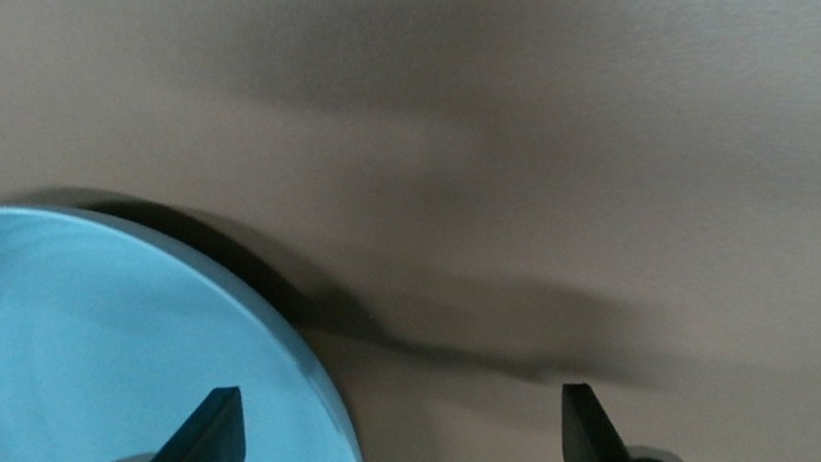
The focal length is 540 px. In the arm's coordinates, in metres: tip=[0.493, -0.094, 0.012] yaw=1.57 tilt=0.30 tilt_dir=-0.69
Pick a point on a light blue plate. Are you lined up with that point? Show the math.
Light blue plate: at (118, 325)
Where the gripper would land: (417, 357)
Error right in the picture ≈ -0.112 m
Error up in the picture ≈ 0.002 m
Picture right, in the arm's axes = (cos(yaw), sin(yaw)) = (cos(1.57), sin(1.57)) = (0.001, 1.000)
Picture up, in the arm's axes = (-sin(yaw), cos(yaw)) = (-1.000, 0.001)
Move = error right × picture right + error up × picture up = -0.112 × (0.001, 1.000) + 0.002 × (-1.000, 0.001) = (-0.002, -0.112) m
Target = tip + move = (0.493, -0.094) + (-0.002, -0.112) = (0.491, -0.206) m
Length of the move = √((-0.002)² + (-0.112)²) = 0.112 m
Lined up (within 0.02 m)? 0.112 ≥ 0.02, so no
